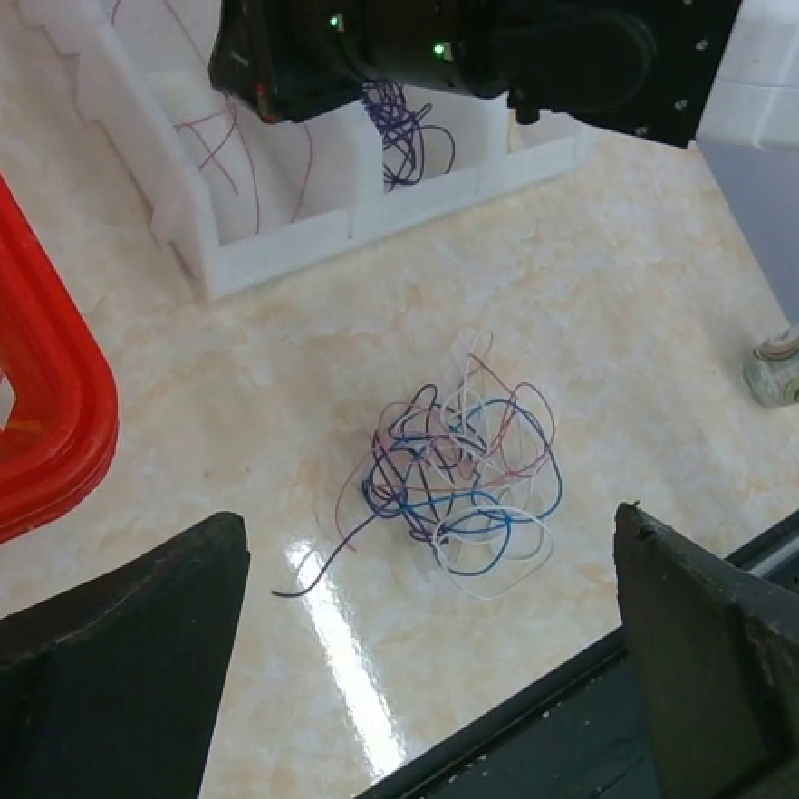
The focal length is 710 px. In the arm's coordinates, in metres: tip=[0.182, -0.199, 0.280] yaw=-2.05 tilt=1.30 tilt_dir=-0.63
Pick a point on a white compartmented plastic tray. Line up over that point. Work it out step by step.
White compartmented plastic tray: pixel (281, 198)
Where the gripper would land: (192, 645)
Error right in the picture ≈ 0.022 m
Error up in the picture ≈ 0.292 m
Picture right, in the arm's axes = (cos(yaw), sin(yaw)) = (cos(-2.05), sin(-2.05)) = (-0.461, -0.887)
Picture up, in the arm's axes = (-sin(yaw), cos(yaw)) = (0.887, -0.461)
Move = error right × picture right + error up × picture up = 0.022 × (-0.461, -0.887) + 0.292 × (0.887, -0.461) = (0.249, -0.154) m
Goal = tip + move = (0.182, -0.199) + (0.249, -0.154) = (0.431, -0.353) m
Distance to move = √(0.249² + (-0.154)²) = 0.293 m
Lined up before moving (within 0.02 m)? 0.293 ≥ 0.02, so no
